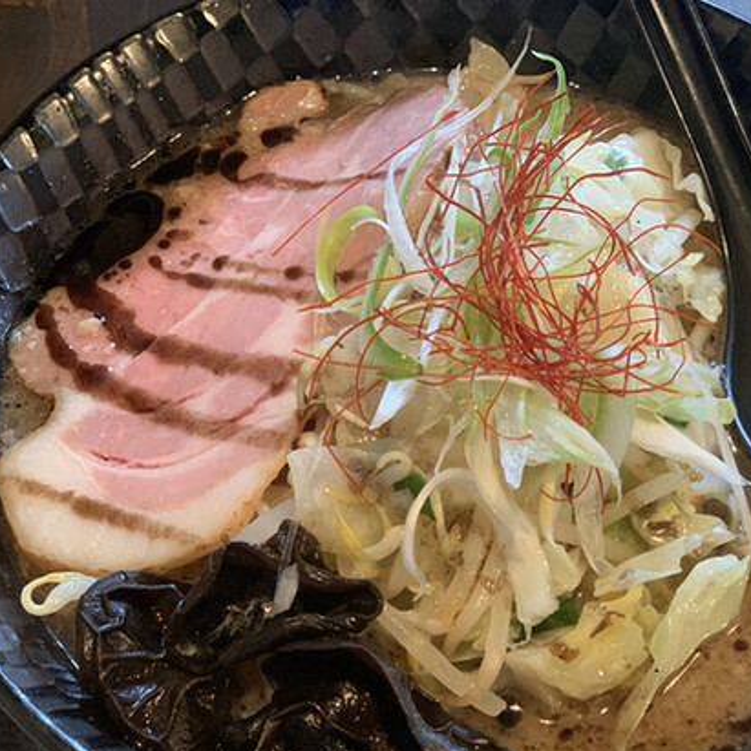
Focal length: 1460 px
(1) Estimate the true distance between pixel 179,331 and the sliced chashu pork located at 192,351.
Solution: 0.006 meters.
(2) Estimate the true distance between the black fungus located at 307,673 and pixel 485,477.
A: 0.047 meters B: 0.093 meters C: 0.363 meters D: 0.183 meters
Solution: A: 0.047 meters
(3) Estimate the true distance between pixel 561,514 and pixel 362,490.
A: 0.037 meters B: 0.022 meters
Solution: A: 0.037 meters
